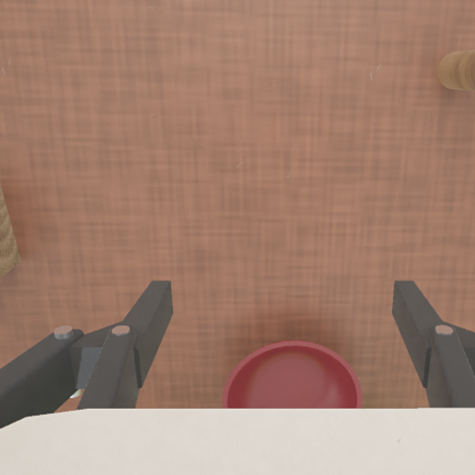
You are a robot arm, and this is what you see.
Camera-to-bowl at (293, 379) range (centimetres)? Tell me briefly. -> Approximately 32.3 cm.
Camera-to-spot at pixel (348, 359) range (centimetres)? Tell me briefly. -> Approximately 32.5 cm.
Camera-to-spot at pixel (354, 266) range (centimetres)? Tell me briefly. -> Approximately 30.6 cm.
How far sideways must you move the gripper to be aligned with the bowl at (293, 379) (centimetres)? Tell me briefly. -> Roughly 0.7 cm to the right.
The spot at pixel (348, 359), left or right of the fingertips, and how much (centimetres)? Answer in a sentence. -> It comes to 4.2 cm to the right.
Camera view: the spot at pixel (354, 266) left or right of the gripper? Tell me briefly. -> Right!
